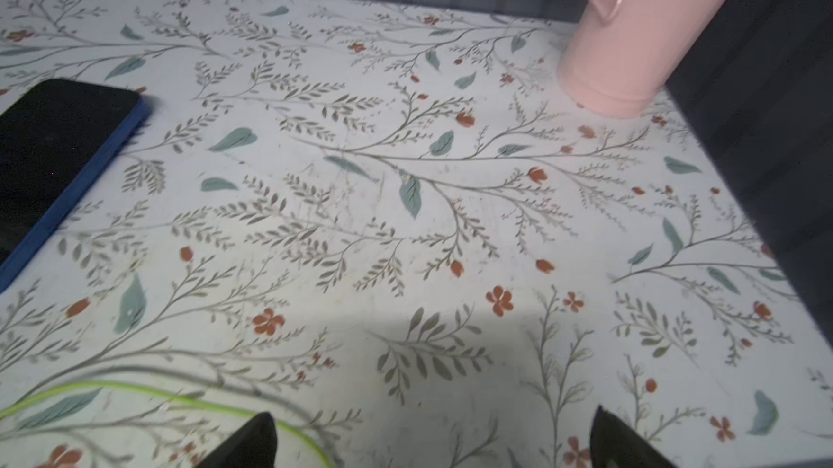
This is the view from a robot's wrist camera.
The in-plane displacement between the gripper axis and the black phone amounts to 22.9 cm left and 6.3 cm up.
